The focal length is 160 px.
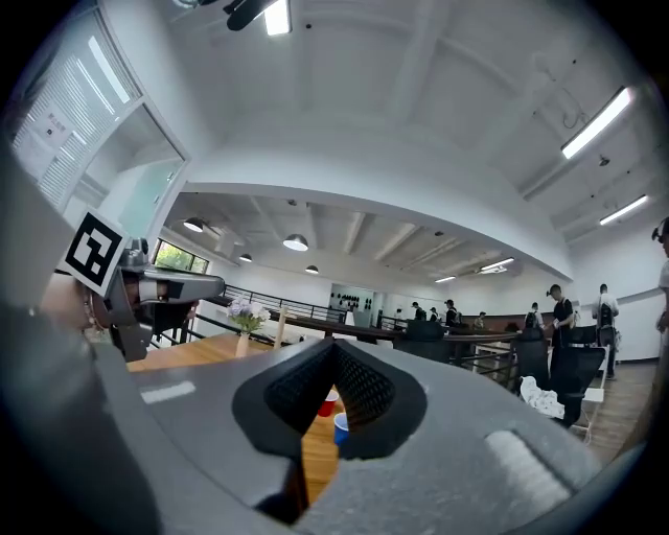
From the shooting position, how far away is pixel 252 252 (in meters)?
6.408

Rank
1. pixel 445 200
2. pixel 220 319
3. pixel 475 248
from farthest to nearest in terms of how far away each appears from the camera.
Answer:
pixel 220 319 → pixel 475 248 → pixel 445 200

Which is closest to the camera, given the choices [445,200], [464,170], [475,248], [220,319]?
[445,200]

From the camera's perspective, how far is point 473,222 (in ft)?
4.893

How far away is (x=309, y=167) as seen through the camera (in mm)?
1537

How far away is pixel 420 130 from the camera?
179.2cm

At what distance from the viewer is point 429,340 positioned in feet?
3.418

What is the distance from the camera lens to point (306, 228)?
520.1cm

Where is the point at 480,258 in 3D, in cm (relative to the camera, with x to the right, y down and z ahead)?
(493.4, -10.6, 425.9)

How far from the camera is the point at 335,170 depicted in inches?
60.57

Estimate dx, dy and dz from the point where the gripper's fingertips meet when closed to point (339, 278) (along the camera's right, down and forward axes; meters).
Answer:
(0.180, 0.619, 6.202)

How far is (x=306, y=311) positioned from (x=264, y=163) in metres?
5.770

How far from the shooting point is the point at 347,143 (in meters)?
1.681

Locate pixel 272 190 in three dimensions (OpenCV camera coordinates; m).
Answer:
(-0.653, -0.742, 1.509)

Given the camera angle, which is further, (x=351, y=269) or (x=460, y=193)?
(x=351, y=269)

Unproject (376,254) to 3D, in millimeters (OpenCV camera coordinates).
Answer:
(1723, -302, 6367)

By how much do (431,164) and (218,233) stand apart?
5403 mm

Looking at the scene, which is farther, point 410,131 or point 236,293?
point 236,293

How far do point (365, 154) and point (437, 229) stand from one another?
48.02 inches

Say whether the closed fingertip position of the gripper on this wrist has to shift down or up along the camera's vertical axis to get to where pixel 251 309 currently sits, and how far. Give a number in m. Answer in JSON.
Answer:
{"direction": "down", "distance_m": 0.185}

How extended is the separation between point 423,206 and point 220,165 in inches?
95.78

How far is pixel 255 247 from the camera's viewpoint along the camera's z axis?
6455mm

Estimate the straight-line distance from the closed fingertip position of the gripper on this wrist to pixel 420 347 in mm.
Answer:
1254

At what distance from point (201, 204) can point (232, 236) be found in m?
1.461

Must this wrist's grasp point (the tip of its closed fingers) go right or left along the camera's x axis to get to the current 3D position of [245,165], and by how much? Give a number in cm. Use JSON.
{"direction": "left", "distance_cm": 103.3}

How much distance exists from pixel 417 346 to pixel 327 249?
583.3 centimetres
